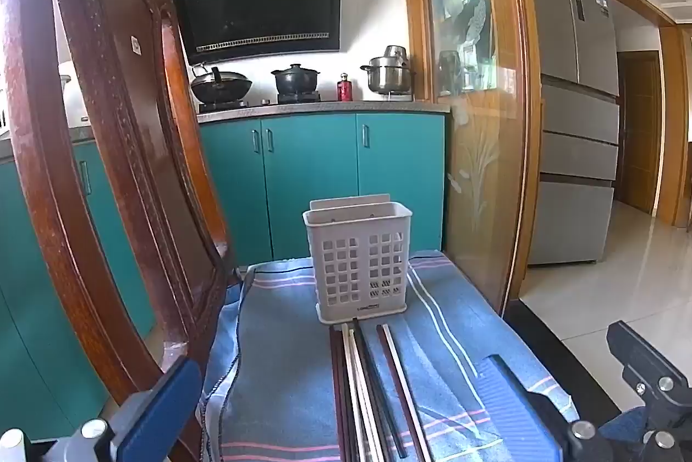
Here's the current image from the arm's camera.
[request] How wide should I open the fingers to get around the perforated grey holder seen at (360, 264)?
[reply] 13.6 cm
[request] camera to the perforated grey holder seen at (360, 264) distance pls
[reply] Estimated at 46.3 cm.
